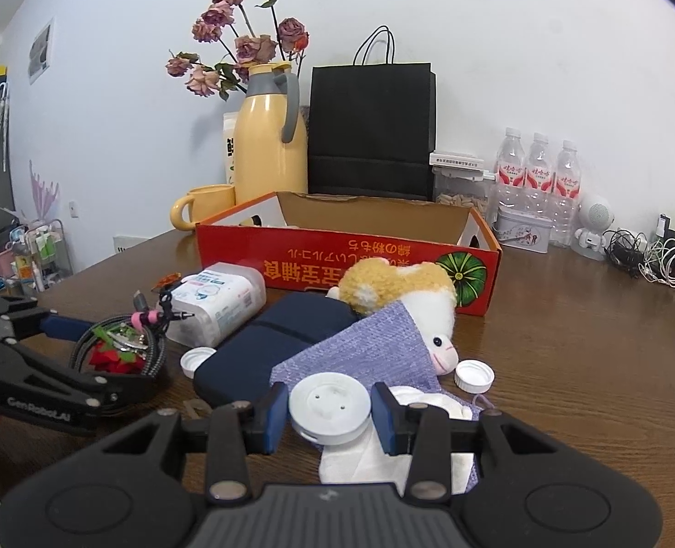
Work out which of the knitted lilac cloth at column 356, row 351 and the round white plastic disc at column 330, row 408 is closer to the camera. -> The round white plastic disc is the nearer one.
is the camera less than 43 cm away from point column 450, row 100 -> Nope.
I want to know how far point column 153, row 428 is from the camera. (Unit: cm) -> Around 7.4 cm.
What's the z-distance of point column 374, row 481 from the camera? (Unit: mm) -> About 136 mm.
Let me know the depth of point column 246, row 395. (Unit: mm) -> The depth is 185 mm.
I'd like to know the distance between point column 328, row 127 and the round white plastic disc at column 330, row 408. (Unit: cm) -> Looks like 64.0 cm.
